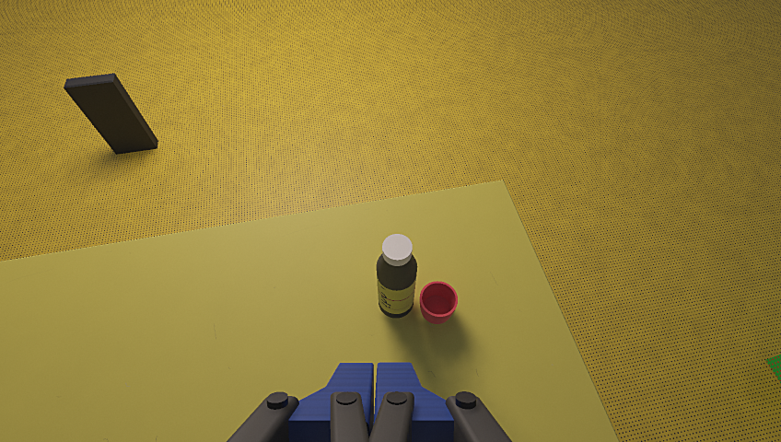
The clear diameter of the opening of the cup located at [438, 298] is 4.0 cm.
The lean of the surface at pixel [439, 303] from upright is 90 degrees.
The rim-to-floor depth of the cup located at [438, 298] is 3.0 cm.
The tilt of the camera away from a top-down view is 33 degrees.
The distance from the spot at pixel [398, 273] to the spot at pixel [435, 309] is 11.9 cm.
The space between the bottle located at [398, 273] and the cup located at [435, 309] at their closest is 0.7 cm.
